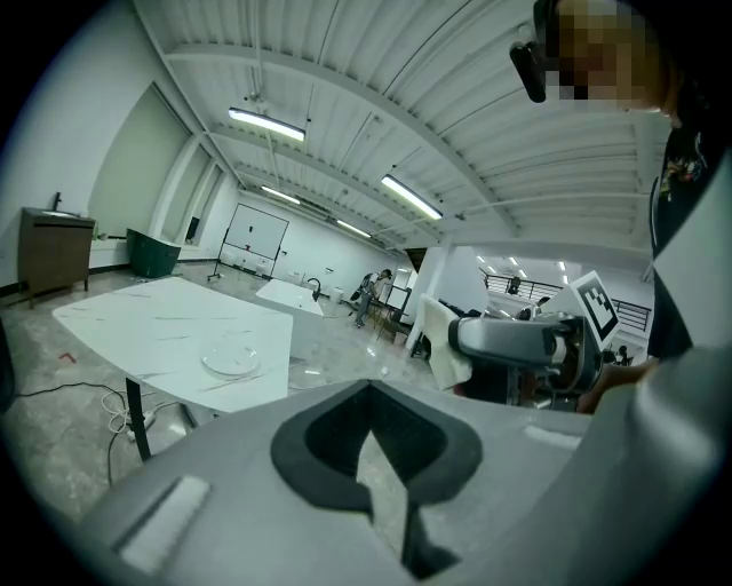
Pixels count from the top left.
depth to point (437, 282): 12 ft
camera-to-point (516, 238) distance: 8 ft
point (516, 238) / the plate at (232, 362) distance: 12 ft
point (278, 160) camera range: 10 ft
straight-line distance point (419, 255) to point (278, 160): 15 ft
